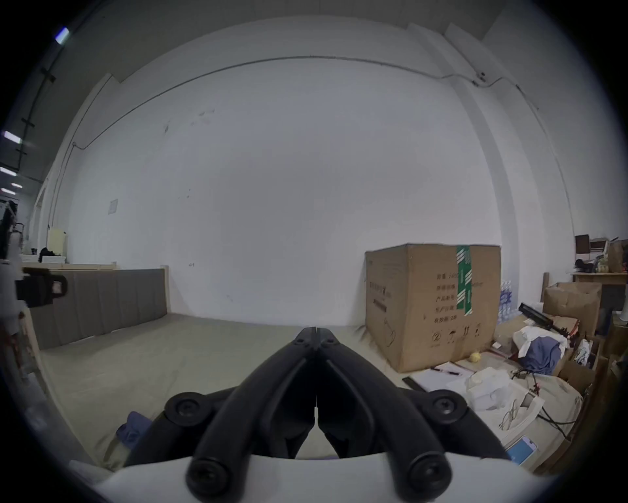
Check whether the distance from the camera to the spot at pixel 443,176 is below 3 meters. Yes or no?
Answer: Yes
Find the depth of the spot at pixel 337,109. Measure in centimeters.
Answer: 126.1 centimeters
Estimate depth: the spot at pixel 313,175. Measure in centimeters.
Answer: 123.4 centimeters
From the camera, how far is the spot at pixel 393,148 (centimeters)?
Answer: 122.8 centimeters
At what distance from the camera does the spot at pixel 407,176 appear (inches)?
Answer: 47.7 inches
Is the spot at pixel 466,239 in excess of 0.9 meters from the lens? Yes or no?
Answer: Yes
